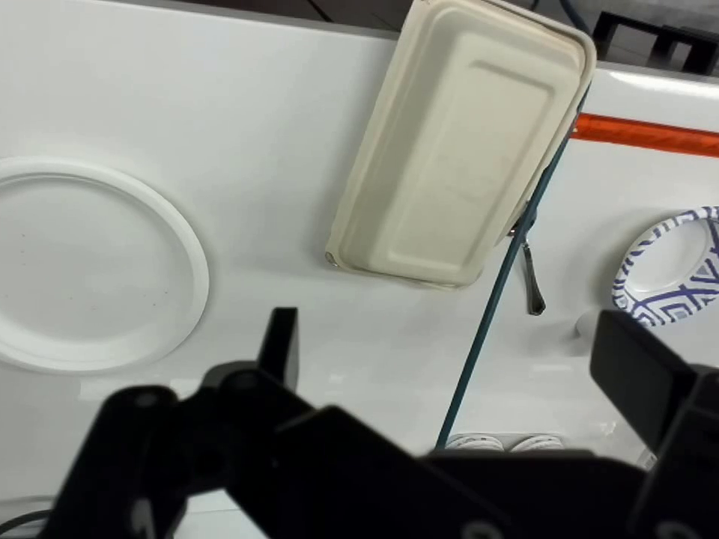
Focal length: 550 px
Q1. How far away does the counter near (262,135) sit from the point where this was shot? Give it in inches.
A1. 17.5 inches

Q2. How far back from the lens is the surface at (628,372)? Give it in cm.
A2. 14.3 centimetres

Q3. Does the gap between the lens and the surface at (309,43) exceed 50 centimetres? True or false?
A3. false

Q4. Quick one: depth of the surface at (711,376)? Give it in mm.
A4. 121 millimetres

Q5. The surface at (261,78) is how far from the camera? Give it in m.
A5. 0.419 metres

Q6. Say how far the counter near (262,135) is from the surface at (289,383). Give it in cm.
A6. 34.6 centimetres

